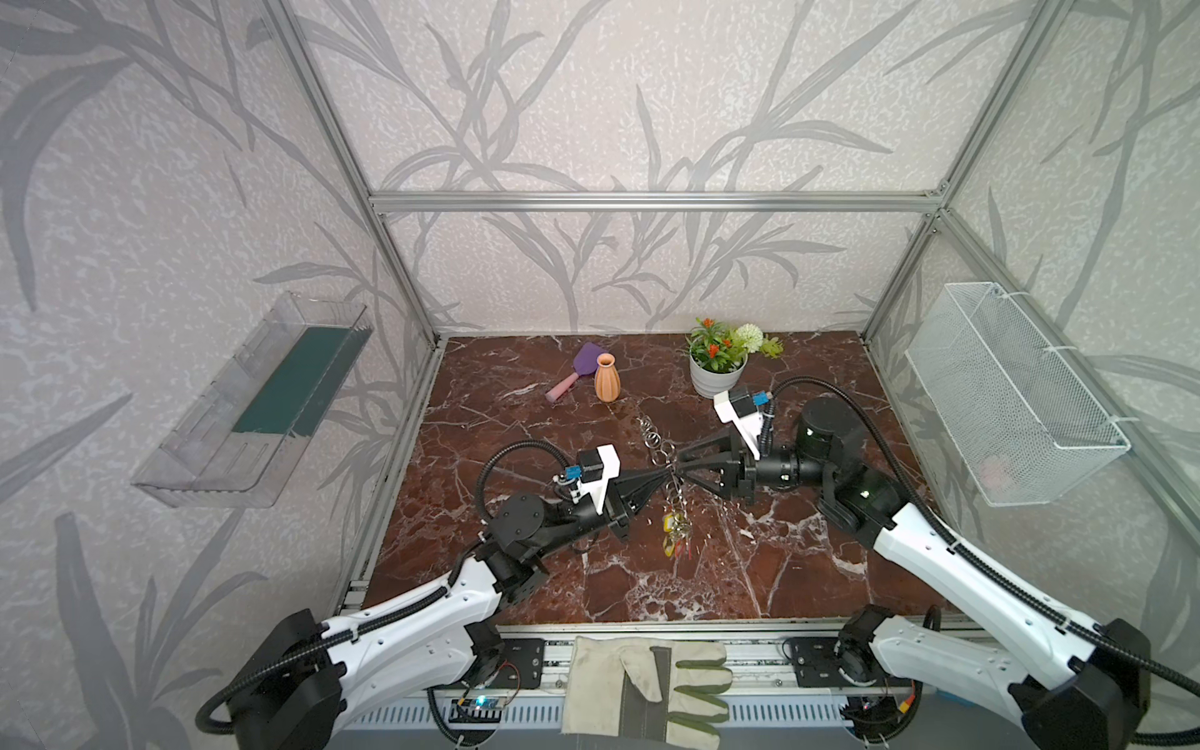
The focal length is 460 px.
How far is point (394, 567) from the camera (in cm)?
85.3
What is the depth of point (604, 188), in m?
0.961
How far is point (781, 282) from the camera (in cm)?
115.5
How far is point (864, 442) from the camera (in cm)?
53.6
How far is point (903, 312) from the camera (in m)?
1.143
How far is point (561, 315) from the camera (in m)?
1.232
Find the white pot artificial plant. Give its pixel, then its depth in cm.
(717, 355), 98.8 cm
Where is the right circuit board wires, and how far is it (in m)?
(877, 719), 0.724 m
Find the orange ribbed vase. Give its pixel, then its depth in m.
(607, 384), 1.034 m
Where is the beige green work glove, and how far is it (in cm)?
(617, 692), 72.4 cm
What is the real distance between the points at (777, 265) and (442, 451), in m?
0.892
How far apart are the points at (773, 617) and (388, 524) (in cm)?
74.5
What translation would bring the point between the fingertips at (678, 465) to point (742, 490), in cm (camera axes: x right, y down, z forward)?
7.6, 2.2, -4.8
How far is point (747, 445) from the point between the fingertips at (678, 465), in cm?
10.1
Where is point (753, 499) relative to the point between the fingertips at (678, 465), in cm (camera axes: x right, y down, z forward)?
8.9, 3.3, -4.9
